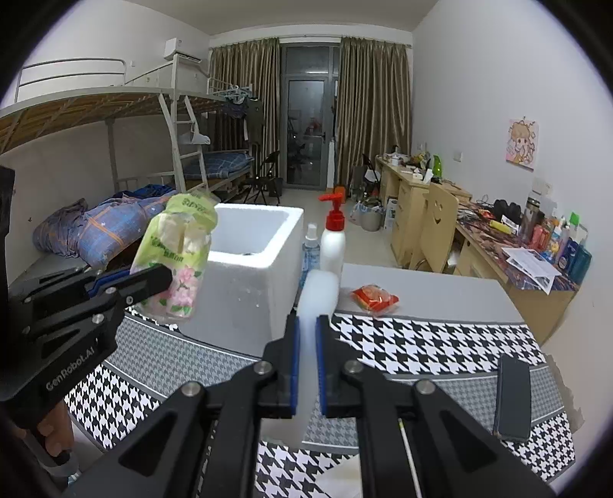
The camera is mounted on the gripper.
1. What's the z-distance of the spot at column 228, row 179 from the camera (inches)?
Looks like 109.2in.
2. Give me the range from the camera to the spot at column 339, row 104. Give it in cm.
It's about 300.4cm away.
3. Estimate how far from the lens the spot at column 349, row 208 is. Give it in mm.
The spot at column 349, row 208 sits about 3146mm away.
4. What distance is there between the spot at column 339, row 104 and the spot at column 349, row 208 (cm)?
roughly 168.5cm
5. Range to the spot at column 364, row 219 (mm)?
The depth is 2500mm.
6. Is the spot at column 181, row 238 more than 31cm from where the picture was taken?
No.
